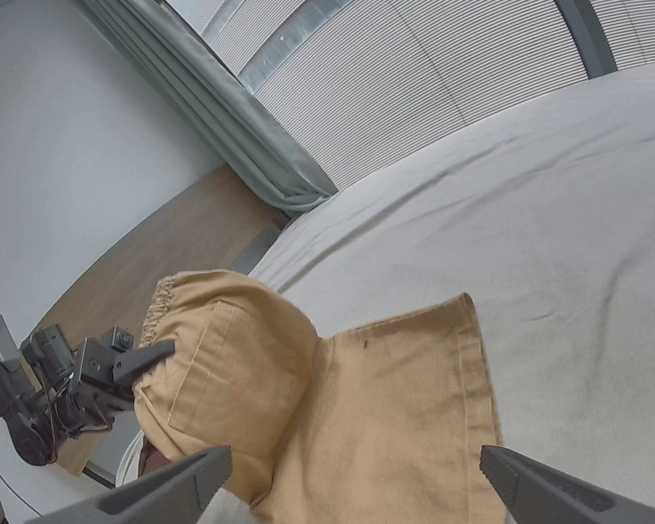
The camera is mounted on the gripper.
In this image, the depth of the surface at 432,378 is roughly 21 centimetres.
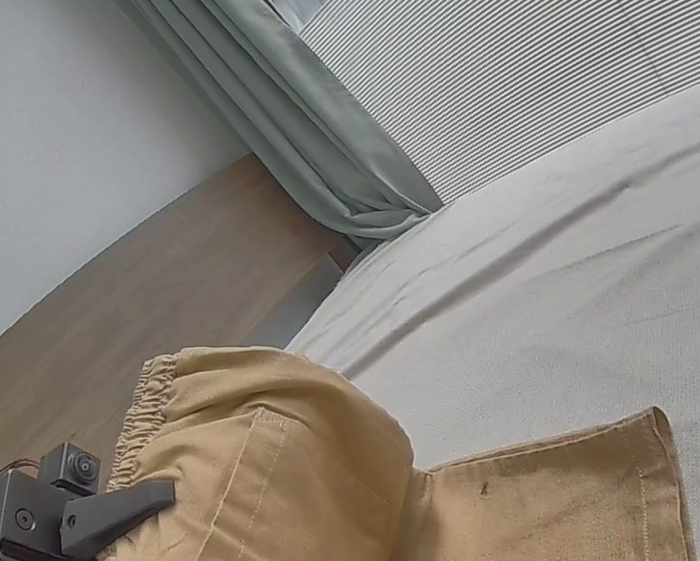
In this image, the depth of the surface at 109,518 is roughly 20 centimetres.
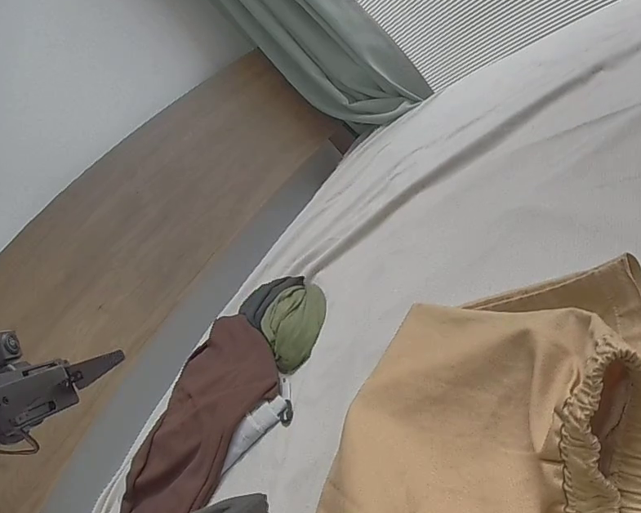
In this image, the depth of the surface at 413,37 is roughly 124 centimetres.
